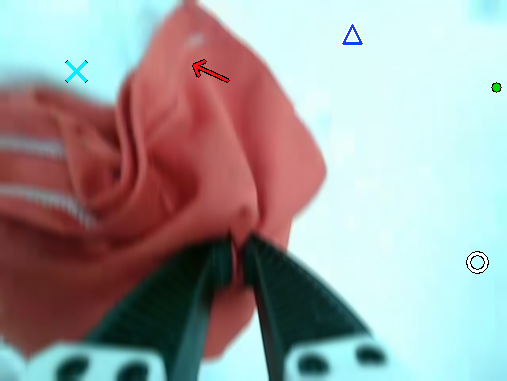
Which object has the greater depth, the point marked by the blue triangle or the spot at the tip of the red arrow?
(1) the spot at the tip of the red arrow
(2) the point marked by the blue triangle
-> (2) the point marked by the blue triangle
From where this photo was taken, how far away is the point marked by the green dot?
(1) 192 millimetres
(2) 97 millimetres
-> (1) 192 millimetres
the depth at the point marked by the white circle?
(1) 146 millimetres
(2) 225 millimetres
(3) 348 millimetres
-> (2) 225 millimetres
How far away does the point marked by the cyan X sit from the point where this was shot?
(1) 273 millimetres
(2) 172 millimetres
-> (2) 172 millimetres
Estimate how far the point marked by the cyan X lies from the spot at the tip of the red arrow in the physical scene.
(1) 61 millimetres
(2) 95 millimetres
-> (1) 61 millimetres
